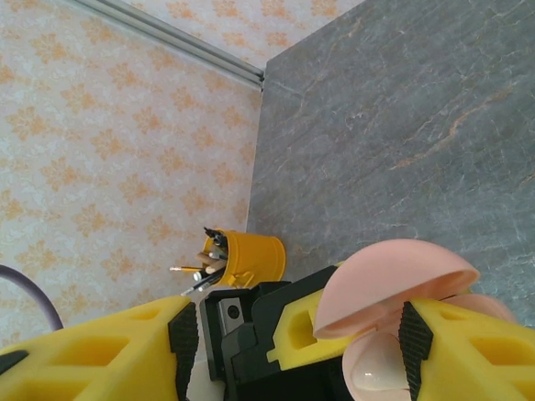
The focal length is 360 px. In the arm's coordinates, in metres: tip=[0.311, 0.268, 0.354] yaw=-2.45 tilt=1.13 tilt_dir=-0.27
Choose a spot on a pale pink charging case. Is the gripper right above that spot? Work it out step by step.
Pale pink charging case: pixel (365, 293)
Where the gripper would land: (323, 313)
Gap right in the picture ≈ 0.013 m
Gap up in the picture ≈ 0.005 m
Picture right, in the arm's axes = (cos(yaw), sin(yaw)) = (cos(-2.45), sin(-2.45)) = (-0.770, -0.638)
Picture up, in the arm's axes = (-sin(yaw), cos(yaw)) = (0.638, -0.770)
Move = gap right × picture right + gap up × picture up = 0.013 × (-0.770, -0.638) + 0.005 × (0.638, -0.770) = (-0.007, -0.012) m
Target = tip + move = (0.311, 0.268) + (-0.007, -0.012) = (0.304, 0.256) m
Length of the move = √((-0.007)² + (-0.012)²) = 0.014 m
Lined up (within 0.02 m)? 0.014 < 0.02, so yes
